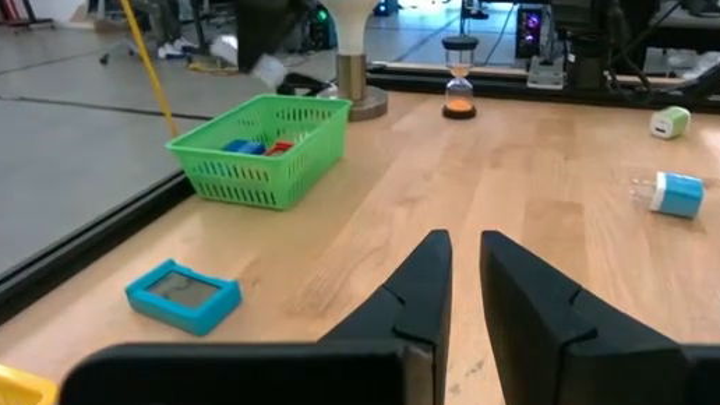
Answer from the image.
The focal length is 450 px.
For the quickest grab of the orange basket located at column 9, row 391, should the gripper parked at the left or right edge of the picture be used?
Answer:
Left.
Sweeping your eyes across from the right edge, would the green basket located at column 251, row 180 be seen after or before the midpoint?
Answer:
After.
